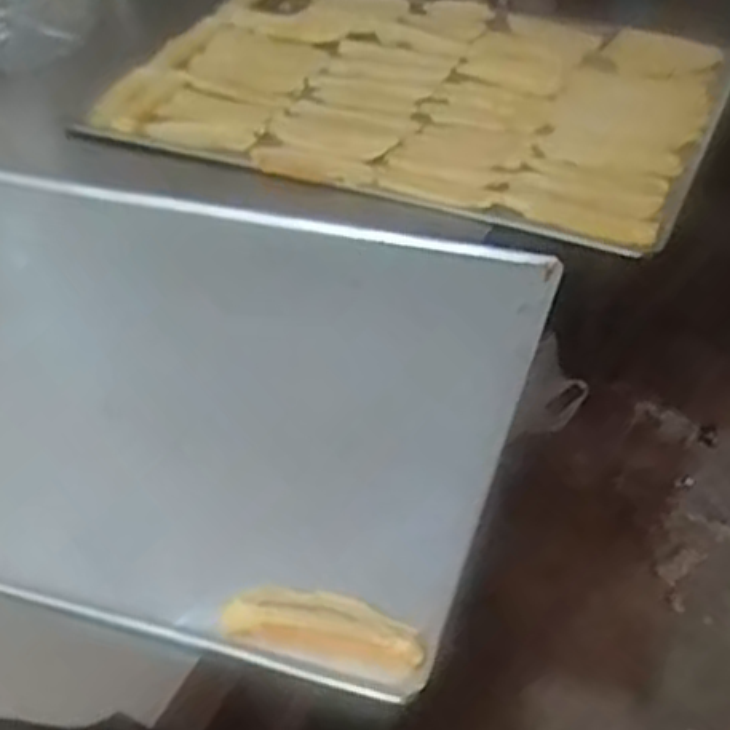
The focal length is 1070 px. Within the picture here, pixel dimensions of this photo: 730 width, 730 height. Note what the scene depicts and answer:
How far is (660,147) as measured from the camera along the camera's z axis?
77.3 cm

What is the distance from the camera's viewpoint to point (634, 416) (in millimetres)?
1597

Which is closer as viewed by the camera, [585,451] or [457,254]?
[457,254]

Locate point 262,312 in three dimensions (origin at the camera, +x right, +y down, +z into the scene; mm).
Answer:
(-70, -36, 731)

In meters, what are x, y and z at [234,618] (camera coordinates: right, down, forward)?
(-0.055, 0.106, 0.444)

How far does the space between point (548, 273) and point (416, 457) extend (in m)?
0.16

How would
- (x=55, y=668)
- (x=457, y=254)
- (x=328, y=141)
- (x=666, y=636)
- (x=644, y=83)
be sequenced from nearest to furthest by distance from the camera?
1. (x=55, y=668)
2. (x=457, y=254)
3. (x=328, y=141)
4. (x=644, y=83)
5. (x=666, y=636)

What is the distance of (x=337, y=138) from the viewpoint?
0.78 metres

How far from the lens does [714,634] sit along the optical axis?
1.42 meters

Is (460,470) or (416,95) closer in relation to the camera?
(460,470)

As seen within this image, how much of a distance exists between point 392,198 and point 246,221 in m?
0.10

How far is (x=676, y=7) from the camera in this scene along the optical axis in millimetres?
1503

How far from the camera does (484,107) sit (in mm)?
816

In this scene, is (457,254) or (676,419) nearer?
(457,254)

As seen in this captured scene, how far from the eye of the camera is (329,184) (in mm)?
731

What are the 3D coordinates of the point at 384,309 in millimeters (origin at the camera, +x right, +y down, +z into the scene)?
(13, -37, 702)

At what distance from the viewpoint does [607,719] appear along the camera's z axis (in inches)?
51.97

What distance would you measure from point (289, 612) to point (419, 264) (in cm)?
30.0

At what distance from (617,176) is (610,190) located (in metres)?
0.02

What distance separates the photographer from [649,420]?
1.59 meters

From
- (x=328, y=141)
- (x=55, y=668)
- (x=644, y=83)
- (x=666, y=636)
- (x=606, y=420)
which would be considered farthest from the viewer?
(x=606, y=420)

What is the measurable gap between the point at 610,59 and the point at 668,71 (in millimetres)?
47

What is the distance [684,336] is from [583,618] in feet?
2.78
